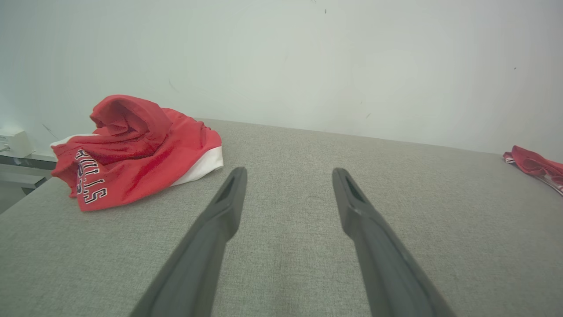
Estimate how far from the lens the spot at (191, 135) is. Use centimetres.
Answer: Estimated at 31.2 cm.
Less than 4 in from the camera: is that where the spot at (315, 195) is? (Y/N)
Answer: N
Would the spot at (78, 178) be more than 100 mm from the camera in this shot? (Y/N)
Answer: Y
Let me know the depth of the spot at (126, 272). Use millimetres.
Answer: I'd say 182 mm.
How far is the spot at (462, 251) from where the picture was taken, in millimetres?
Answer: Its depth is about 228 mm.
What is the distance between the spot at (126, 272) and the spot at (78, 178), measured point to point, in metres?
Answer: My estimate is 0.132 m.
